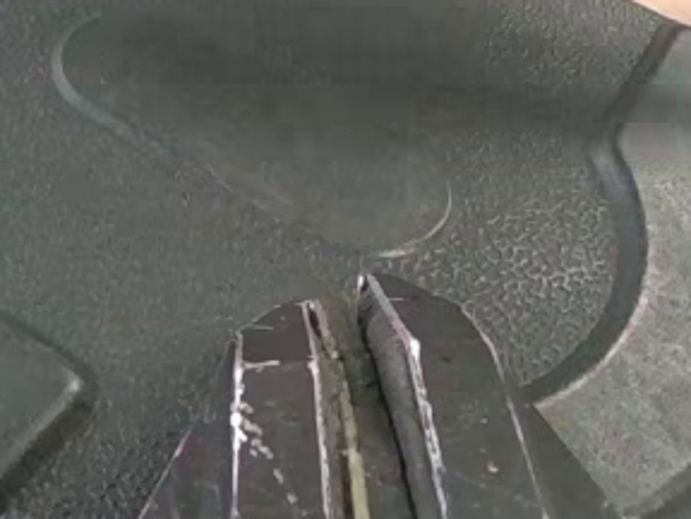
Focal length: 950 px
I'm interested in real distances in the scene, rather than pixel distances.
straight-line distance pixel [481, 448] to pixel [392, 128]:
0.072m
straight-line distance pixel [339, 49] to pixel [579, 37]:
0.039m
straight-line distance pixel [680, 484] to pixel [346, 205]:
0.061m
